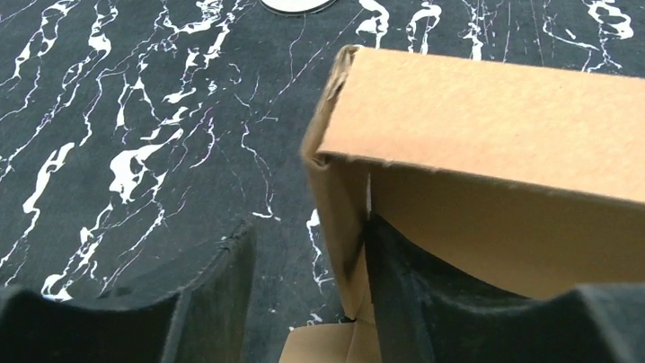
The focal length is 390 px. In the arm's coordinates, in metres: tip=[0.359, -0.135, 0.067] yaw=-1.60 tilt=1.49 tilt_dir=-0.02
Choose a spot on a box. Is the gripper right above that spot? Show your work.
Box: at (527, 163)
Going straight down, the gripper lands at: (318, 273)
Gap right in the picture ≈ 0.049 m
Gap up in the picture ≈ -0.027 m, after correcting for the viewing angle (in raw pixels, the point is above the landing spot)
Picture right, in the arm's axes = (cos(yaw), sin(yaw)) = (cos(-1.60), sin(-1.60)) = (-0.029, -1.000)
Picture up, in the arm's axes = (-sin(yaw), cos(yaw)) = (1.000, -0.029)
Move = gap right · picture right + gap up · picture up = 0.049 · (-0.029, -1.000) + (-0.027) · (1.000, -0.029) = (-0.028, -0.048) m
Target = tip + move = (0.359, -0.135) + (-0.028, -0.048) = (0.331, -0.183) m
Length of the move = √((-0.028)² + (-0.048)²) = 0.056 m
Lined up (within 0.02 m)? 0.056 ≥ 0.02, so no
